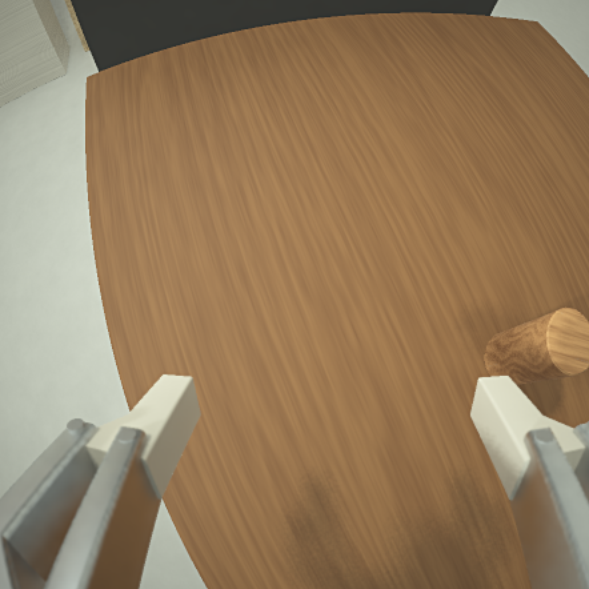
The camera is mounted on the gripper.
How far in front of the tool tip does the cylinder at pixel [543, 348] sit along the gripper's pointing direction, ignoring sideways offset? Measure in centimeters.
8.3 centimeters

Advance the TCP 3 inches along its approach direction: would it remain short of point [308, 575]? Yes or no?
no

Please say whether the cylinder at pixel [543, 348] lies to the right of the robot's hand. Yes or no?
yes

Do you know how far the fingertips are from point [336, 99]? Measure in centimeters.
29.3 centimeters

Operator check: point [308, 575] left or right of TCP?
left

